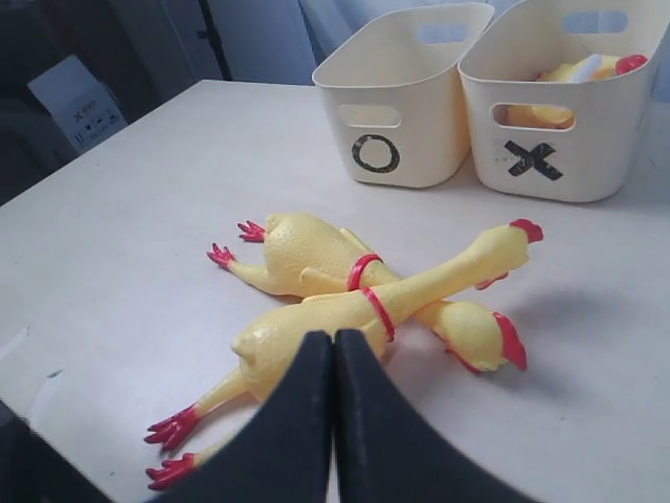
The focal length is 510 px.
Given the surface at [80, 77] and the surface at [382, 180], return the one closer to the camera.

the surface at [382, 180]

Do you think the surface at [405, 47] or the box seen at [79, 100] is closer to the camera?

the surface at [405, 47]

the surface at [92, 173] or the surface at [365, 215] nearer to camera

the surface at [365, 215]

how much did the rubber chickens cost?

i can't tell from the photo what the rubber chickens cost.

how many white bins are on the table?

there are two white bins on the table.

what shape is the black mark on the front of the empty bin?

it's a circle, like the letter o.

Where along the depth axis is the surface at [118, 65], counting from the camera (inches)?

72.7 inches

